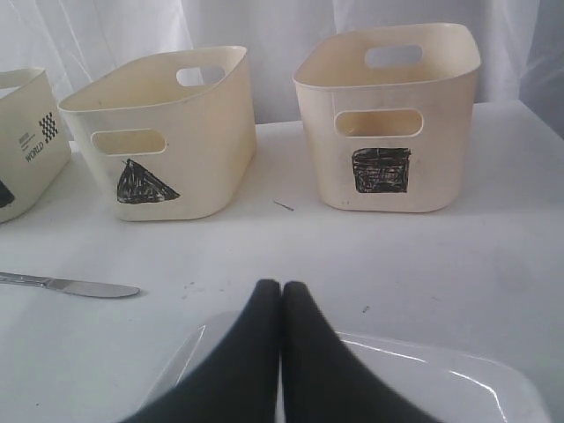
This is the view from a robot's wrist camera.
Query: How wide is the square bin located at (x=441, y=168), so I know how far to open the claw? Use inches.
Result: Around 6.6 inches across.
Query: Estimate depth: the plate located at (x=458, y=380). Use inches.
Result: It's roughly 12.4 inches from the lens.
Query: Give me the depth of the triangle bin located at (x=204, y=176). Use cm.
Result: 51.9 centimetres.
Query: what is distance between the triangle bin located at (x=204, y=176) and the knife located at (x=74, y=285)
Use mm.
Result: The distance is about 187 millimetres.
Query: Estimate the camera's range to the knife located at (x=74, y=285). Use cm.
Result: About 48.6 centimetres from the camera.
